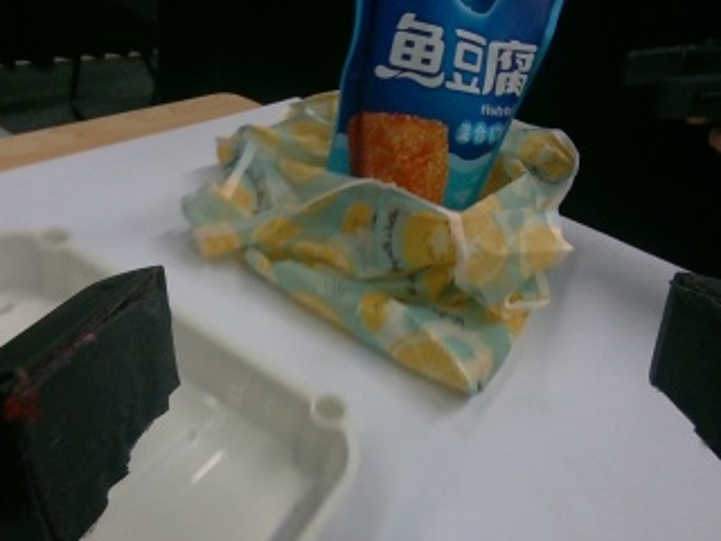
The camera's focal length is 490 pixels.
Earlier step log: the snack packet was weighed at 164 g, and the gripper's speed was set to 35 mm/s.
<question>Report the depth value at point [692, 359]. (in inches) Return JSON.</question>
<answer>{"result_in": 3.1}</answer>
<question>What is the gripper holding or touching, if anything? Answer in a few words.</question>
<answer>Nothing, the jaws look open</answer>
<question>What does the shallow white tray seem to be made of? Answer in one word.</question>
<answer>Plastic</answer>
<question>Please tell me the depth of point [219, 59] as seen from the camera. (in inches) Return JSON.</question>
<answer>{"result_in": 56.7}</answer>
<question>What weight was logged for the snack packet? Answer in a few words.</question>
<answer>164 g</answer>
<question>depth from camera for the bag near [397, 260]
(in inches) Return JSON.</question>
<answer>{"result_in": 11.3}</answer>
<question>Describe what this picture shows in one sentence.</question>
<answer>A blue snack packet stands in a crumpled lemon-patterned bag on a white table, with a shallow white tray nearby and dark gripper jaws at the sides of the view.</answer>
